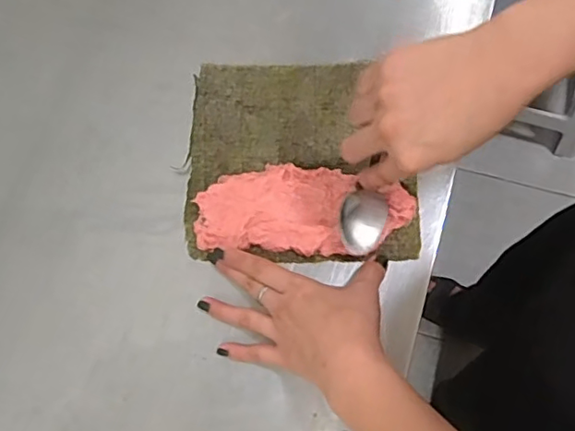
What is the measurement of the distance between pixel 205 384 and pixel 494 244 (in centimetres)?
96.7

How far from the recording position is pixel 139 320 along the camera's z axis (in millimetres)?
476

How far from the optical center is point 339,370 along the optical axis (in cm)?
36.1

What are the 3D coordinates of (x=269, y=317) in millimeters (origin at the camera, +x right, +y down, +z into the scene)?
(-13, 78, 443)

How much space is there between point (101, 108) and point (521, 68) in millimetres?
373

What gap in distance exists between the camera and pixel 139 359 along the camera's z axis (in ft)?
1.528

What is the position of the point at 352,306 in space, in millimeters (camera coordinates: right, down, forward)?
(45, 63, 396)

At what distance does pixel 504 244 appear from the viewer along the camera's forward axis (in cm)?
126.5

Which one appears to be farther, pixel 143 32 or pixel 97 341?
pixel 143 32

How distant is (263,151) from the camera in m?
0.506

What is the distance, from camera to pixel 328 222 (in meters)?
0.481

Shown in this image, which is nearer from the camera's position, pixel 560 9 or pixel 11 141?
pixel 560 9

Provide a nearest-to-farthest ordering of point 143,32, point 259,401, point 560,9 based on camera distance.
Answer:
point 560,9 → point 259,401 → point 143,32

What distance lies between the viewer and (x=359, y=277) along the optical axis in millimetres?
433

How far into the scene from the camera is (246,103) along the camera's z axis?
52.2 cm

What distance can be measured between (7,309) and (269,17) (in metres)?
0.356

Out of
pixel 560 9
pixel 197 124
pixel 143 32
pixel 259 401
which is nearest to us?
pixel 560 9

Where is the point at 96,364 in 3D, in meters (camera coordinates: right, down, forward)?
(-0.153, 0.119, 0.470)

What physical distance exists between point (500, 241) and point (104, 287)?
1004mm

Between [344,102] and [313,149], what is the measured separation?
0.176 feet

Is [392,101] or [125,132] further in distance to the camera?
[125,132]

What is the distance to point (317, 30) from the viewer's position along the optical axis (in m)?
0.553

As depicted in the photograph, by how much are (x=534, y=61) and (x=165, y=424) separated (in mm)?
364
